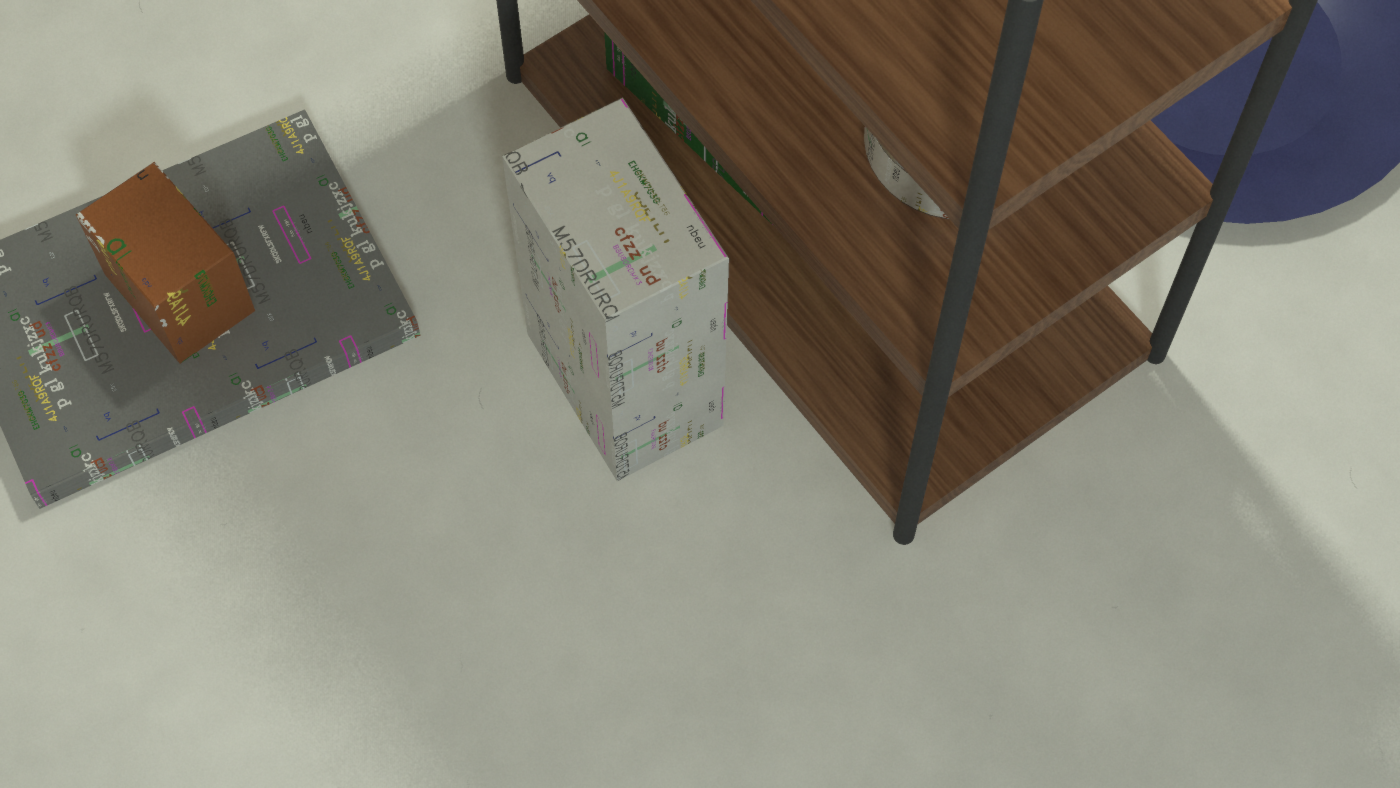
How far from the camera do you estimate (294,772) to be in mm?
1097

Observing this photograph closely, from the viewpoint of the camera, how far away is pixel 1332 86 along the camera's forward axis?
1260mm

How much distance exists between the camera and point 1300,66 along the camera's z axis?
1.266m

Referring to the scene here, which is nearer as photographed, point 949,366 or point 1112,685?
point 949,366

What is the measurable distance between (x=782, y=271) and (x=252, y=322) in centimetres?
27.6

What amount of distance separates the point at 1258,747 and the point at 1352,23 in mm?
424

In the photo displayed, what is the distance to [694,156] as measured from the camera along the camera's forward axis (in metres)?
1.227

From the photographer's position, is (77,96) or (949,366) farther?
(77,96)

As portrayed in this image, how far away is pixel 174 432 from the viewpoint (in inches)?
45.51

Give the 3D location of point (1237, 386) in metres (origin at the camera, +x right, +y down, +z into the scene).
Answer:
(0.279, -0.004, 1.186)

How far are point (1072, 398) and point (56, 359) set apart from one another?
520 mm

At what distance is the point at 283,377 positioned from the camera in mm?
1167

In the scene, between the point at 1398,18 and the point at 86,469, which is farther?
the point at 1398,18

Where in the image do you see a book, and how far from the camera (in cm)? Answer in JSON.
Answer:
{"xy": [119, 373], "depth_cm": 116.8}

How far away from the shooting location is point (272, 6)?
1285 mm

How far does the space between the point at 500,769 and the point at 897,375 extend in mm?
283

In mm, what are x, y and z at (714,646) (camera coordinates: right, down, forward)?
(7, 124, 1125)

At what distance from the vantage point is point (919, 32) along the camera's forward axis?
0.900 m
